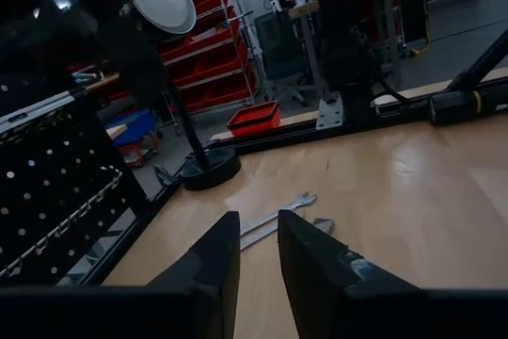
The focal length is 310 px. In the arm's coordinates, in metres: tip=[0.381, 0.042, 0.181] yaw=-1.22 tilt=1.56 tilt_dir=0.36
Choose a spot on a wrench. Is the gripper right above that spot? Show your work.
Wrench: pixel (305, 199)
Where the gripper would land: below the image
Error right in the image ~ 0.051 m
Error up in the image ~ 0.301 m
Image right, in the arm's axes = (cos(yaw), sin(yaw)) = (cos(-1.22), sin(-1.22)) = (0.344, -0.939)
Image up, in the arm's axes = (-sin(yaw), cos(yaw)) = (0.939, 0.344)
Move = error right * image right + error up * image up = 0.051 * (0.344, -0.939) + 0.301 * (0.939, 0.344) = (0.300, 0.056) m
Goal = tip + move = (0.381, 0.042) + (0.300, 0.056) = (0.681, 0.098) m
Distance to move = sqrt(0.300**2 + 0.056**2) = 0.305 m
Lined up (within 0.02 m)? 0.305 >= 0.02, so no
